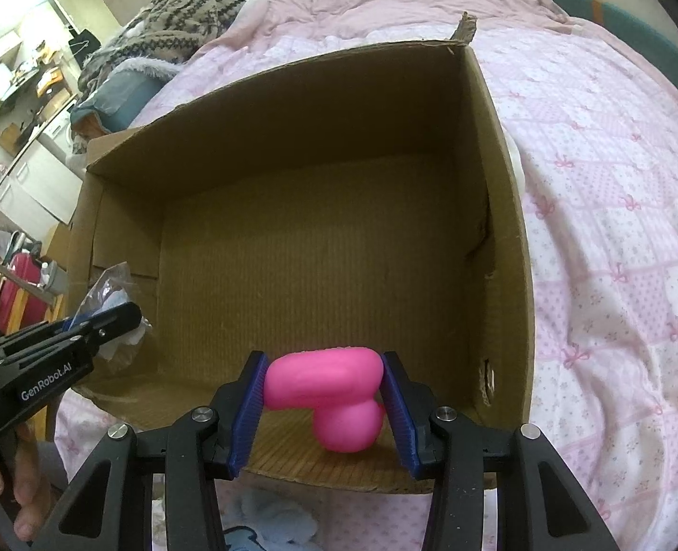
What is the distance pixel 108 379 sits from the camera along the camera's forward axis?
0.175m

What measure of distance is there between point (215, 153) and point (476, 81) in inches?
6.85

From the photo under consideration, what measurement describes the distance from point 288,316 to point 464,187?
146 millimetres

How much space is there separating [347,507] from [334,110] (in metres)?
0.241

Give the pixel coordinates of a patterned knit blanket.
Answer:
(176, 23)

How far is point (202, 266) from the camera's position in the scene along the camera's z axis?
0.770 ft

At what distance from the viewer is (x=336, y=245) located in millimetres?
204

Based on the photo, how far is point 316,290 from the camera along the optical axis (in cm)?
20.3

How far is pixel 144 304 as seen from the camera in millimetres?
230

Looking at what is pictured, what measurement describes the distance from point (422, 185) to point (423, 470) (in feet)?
0.581

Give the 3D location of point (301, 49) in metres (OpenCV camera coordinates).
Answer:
(-0.083, -0.559, 0.556)

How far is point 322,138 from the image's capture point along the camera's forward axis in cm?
17.8

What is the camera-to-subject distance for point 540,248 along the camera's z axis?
200 millimetres

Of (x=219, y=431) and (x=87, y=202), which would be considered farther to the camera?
(x=87, y=202)

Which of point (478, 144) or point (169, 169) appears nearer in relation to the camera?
point (478, 144)

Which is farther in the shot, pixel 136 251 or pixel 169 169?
pixel 136 251

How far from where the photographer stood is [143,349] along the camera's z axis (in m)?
0.220

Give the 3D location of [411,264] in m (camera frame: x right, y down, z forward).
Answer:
(0.048, -0.007, 0.188)
